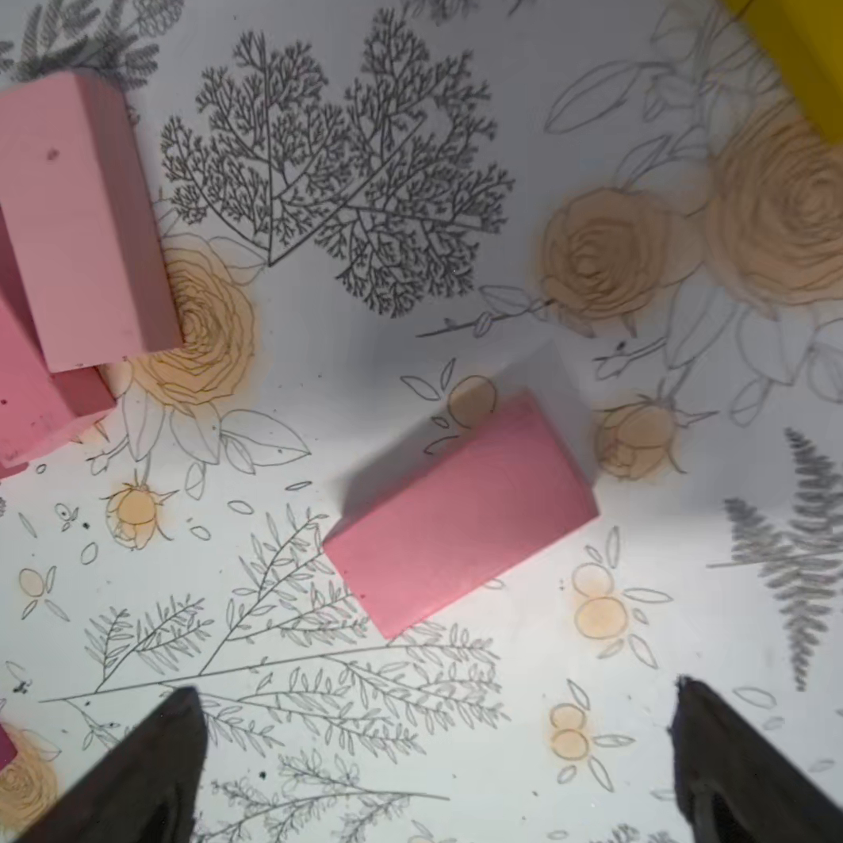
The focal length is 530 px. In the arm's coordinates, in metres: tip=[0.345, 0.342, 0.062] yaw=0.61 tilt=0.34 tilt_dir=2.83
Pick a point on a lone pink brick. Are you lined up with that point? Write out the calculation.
Lone pink brick: pixel (461, 516)
Going straight down, the gripper lands at: (466, 608)
Gap right in the picture ≈ -0.002 m
Gap up in the picture ≈ 0.022 m
Picture right, in the arm's axes = (cos(yaw), sin(yaw)) = (cos(0.61), sin(0.61)) = (0.820, 0.573)
Picture up, in the arm's axes = (-sin(yaw), cos(yaw)) = (-0.573, 0.820)
Move = gap right × picture right + gap up × picture up = -0.002 × (0.820, 0.573) + 0.022 × (-0.573, 0.820) = (-0.014, 0.017) m
Goal = tip + move = (0.345, 0.342) + (-0.014, 0.017) = (0.331, 0.359) m
Distance to move = √((-0.014)² + 0.017²) = 0.022 m
Lined up (within 0.02 m)? 0.022 ≥ 0.02, so no
